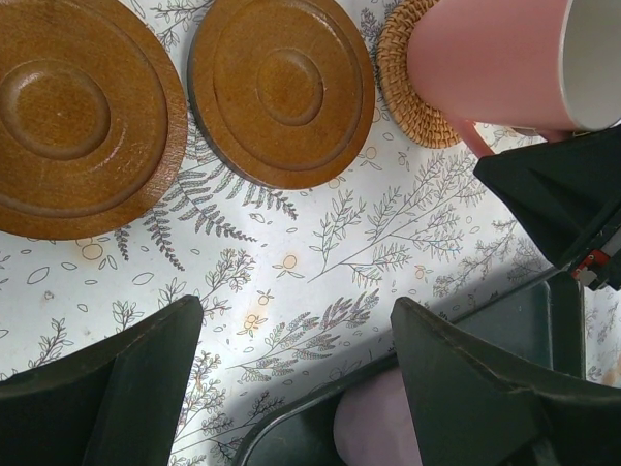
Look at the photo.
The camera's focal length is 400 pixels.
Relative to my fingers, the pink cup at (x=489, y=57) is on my right.
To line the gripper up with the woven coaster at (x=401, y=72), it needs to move 6.5cm to the right.
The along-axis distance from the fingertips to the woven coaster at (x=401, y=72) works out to 16.9cm.
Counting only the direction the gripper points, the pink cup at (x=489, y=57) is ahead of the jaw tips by 11.4cm.
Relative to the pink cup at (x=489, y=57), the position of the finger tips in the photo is lower.
